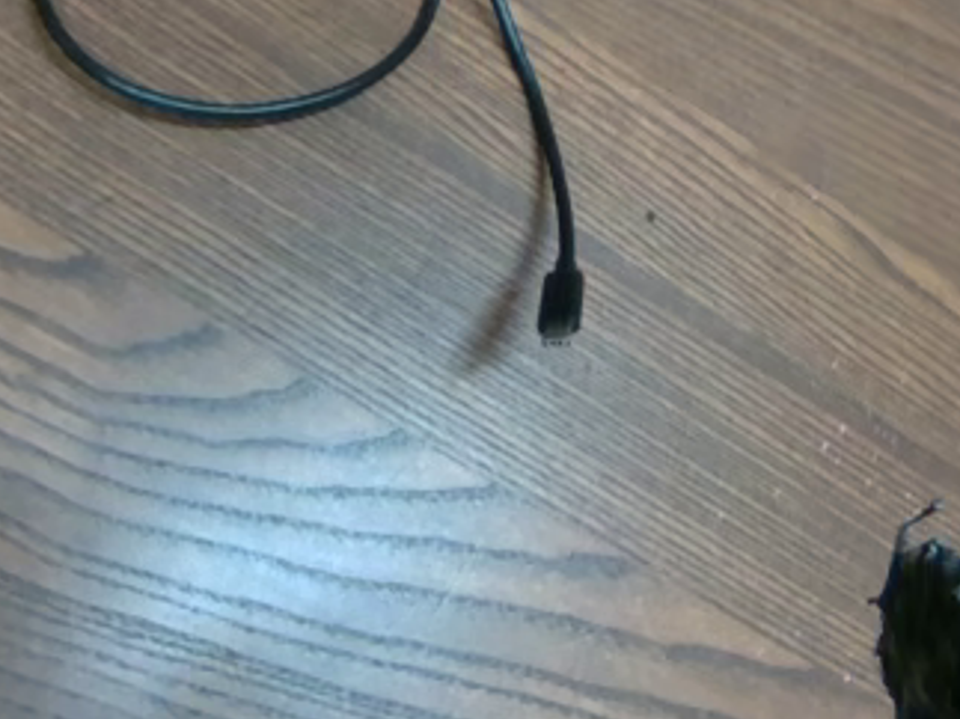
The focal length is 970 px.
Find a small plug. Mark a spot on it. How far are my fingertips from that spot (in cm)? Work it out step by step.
Where the fingertips would meet: pixel (420, 588), depth ≈ 9.5 cm
Small plug: pixel (563, 289), depth ≈ 28.2 cm
Ahead = object depth - fingertip depth = 28.2 - 9.5 = 18.7 cm
Right of the fingertips ≈ 4.0 cm
Down from the fingertips ≈ -2.1 cm
Total distance = sqrt(ahead^2 + right^2 + down^2) = sqrt(18.7^2 + 4.0^2 + (-2.1)^2) = 19.2 cm
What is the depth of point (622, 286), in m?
0.323
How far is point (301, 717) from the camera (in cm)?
24.5
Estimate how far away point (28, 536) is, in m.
0.238
